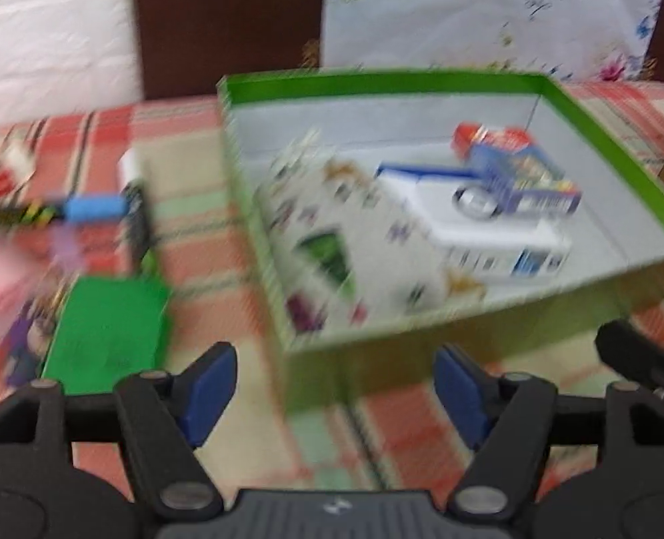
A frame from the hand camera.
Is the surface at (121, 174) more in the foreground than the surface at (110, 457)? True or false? False
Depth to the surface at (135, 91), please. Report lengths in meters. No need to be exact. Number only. 0.44
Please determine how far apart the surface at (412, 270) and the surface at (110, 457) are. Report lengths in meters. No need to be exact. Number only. 0.17
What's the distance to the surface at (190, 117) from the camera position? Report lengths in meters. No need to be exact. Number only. 0.41
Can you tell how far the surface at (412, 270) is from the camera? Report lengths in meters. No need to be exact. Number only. 0.23
